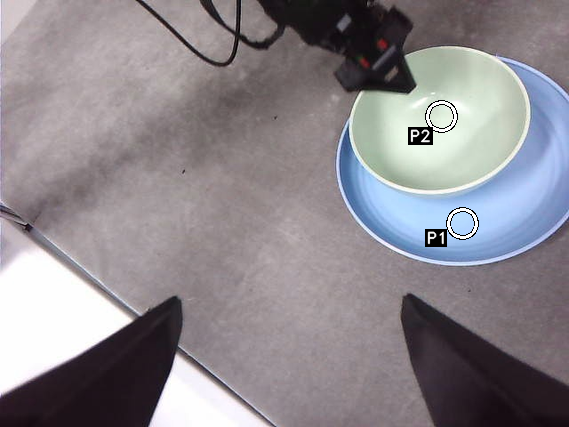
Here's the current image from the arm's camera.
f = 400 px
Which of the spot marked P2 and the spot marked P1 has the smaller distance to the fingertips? the spot marked P1
